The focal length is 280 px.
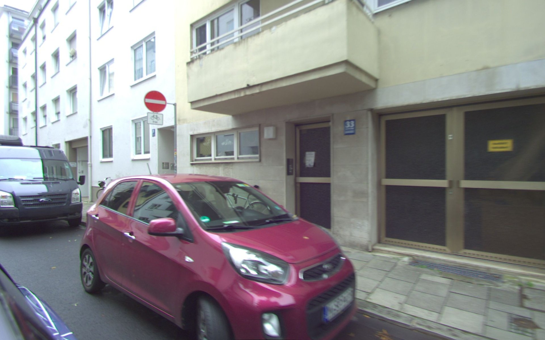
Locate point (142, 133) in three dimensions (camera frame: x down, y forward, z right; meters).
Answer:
(-1.52, 12.30, -5.45)

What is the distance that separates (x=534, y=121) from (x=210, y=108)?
5.20m

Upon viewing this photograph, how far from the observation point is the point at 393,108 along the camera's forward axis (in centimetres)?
467

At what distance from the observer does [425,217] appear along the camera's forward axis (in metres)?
4.40

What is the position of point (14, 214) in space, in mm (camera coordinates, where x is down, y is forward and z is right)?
(1049, 6637, -5942)

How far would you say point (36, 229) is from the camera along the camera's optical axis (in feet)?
23.8

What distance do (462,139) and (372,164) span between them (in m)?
1.27

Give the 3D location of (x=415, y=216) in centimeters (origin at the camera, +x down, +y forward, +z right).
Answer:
(73, 444, 231)

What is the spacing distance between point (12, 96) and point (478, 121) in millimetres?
42557

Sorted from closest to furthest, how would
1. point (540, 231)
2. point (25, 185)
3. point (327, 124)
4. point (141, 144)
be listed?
point (540, 231), point (327, 124), point (25, 185), point (141, 144)

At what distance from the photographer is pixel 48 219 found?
23.3ft

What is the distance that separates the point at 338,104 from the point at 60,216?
7358 millimetres

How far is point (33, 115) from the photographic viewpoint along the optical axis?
22.4 m

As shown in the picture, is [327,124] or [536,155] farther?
[327,124]

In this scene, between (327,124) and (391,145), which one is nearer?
(391,145)

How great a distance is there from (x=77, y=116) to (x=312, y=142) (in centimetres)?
1441

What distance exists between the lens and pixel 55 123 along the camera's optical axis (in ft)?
57.5

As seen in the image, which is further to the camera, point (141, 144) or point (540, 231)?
point (141, 144)

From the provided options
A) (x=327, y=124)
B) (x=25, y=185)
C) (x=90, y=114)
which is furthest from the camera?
(x=90, y=114)

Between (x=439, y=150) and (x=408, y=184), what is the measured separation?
0.67 m

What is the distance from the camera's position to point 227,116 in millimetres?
6878

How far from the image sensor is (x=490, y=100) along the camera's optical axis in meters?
3.86

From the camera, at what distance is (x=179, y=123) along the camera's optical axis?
321 inches
